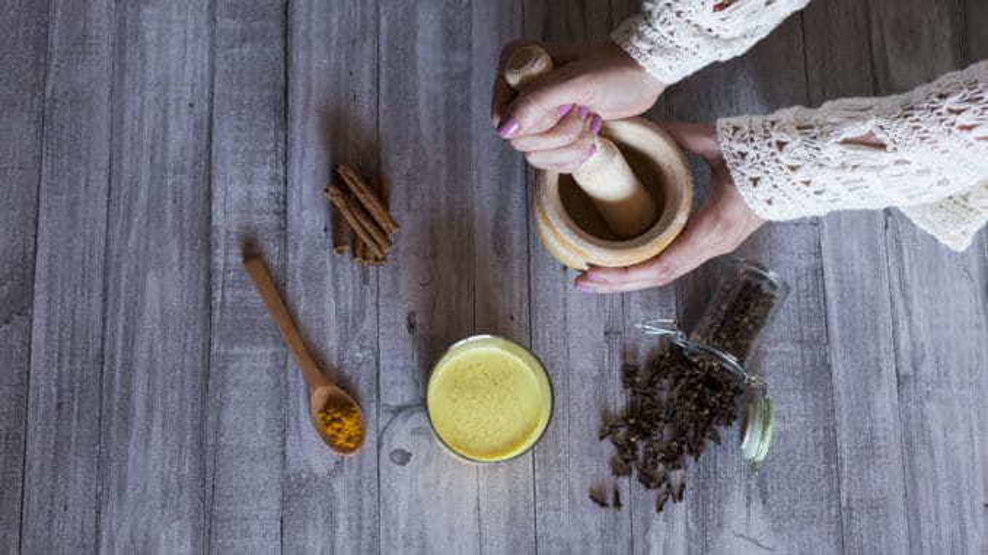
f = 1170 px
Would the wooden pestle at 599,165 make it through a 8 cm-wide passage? Yes
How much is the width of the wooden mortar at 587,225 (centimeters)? 10.7 cm, roughly.
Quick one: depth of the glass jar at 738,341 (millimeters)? Maybe 841 mm.
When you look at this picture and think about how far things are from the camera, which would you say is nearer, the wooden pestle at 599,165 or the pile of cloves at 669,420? The wooden pestle is nearer the lens.
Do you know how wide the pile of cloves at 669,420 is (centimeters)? About 8.0 cm, judging by the image.
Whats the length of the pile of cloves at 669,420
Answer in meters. Around 0.130 m long.
